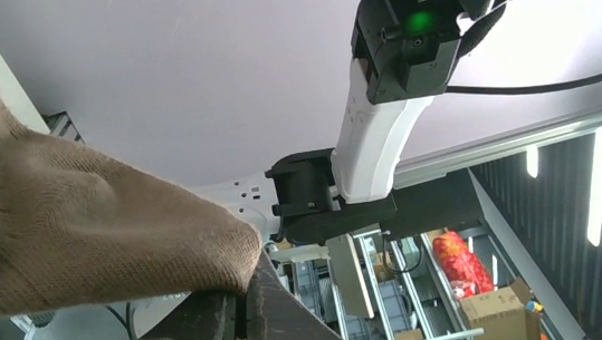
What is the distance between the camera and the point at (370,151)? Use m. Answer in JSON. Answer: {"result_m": 0.448}
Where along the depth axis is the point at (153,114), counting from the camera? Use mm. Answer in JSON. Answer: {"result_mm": 805}
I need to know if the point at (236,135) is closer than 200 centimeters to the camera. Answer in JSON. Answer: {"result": true}
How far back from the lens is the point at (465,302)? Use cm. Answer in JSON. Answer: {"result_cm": 416.8}
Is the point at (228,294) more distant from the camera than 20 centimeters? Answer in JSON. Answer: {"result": false}
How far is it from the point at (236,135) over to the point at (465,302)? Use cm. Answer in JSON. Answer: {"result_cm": 383.3}
